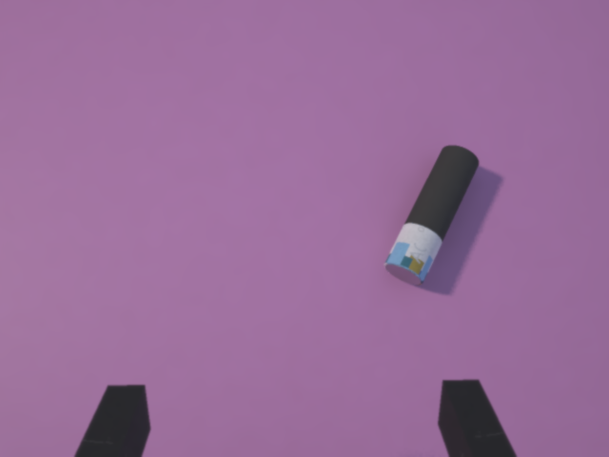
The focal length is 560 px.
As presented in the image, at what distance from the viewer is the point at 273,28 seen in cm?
23.0

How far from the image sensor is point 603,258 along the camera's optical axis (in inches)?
7.88

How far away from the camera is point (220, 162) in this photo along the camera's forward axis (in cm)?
20.9

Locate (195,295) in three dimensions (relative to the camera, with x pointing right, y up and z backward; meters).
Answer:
(-0.037, -0.023, -0.193)

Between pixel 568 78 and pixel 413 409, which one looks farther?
pixel 568 78

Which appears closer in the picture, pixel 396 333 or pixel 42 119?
pixel 396 333

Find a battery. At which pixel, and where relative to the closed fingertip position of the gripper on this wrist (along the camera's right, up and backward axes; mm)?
(432, 214), offset (45, 41, -70)

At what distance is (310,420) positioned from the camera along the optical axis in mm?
180

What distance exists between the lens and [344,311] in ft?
0.630

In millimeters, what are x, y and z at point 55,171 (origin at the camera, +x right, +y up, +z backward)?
(-91, 21, -207)

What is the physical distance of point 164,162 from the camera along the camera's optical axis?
0.685ft

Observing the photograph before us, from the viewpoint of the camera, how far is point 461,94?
22.1 cm

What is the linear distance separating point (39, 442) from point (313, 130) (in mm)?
140

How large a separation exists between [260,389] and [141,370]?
3.9 cm

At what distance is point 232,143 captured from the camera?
0.696 ft

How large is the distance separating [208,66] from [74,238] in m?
0.084

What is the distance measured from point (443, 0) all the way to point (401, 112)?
0.058 meters

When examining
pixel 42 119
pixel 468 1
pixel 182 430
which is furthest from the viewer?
pixel 468 1
